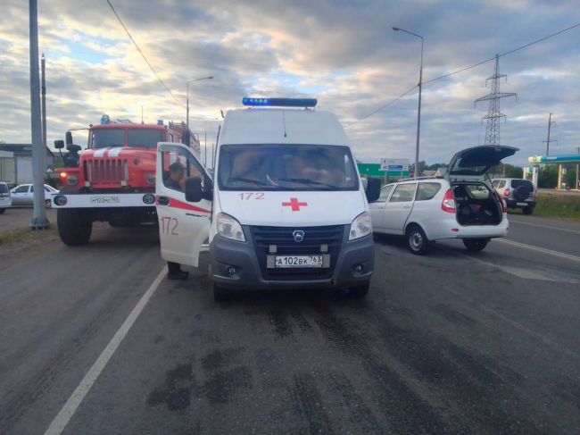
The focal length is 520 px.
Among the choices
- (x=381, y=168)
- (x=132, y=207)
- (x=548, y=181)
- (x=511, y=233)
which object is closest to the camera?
(x=132, y=207)

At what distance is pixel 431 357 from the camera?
189 inches

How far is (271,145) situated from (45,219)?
1061cm

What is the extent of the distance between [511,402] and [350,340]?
172 centimetres

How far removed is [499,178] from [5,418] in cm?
2753

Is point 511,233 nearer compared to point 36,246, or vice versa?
point 36,246

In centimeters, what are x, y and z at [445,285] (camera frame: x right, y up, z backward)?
(238, -104, -798)

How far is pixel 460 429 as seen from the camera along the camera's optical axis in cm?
350

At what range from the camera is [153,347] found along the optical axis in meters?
5.07

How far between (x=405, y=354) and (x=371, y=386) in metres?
0.85

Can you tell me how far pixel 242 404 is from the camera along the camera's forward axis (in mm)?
3855

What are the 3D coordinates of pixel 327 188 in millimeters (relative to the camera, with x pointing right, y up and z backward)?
(475, 378, -6703)

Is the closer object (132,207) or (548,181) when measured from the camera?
(132,207)

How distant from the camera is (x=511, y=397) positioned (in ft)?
13.1

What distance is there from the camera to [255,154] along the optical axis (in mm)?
6949

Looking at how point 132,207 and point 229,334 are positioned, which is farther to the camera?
point 132,207

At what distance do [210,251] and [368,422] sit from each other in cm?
313

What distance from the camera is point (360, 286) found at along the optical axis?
6.62 m

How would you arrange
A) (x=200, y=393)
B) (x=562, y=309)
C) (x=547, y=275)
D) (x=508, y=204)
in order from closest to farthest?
1. (x=200, y=393)
2. (x=562, y=309)
3. (x=547, y=275)
4. (x=508, y=204)

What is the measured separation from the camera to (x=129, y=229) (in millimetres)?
15914

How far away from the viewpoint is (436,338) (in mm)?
5348

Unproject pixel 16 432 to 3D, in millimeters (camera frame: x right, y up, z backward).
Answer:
(-1808, -1421, -3455)

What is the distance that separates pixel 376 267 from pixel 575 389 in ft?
17.3
